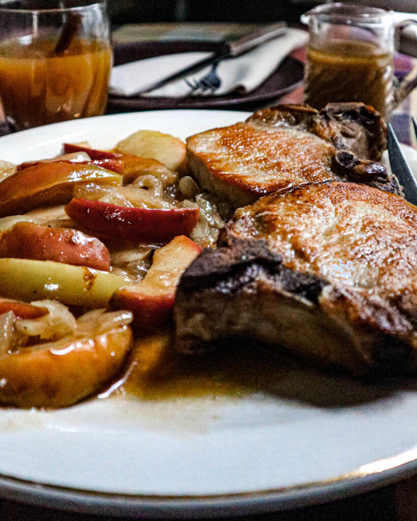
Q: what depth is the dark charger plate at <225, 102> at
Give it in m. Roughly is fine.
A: 0.64
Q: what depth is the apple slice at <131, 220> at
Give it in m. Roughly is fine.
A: 0.45
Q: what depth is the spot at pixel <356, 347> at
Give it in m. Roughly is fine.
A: 0.40
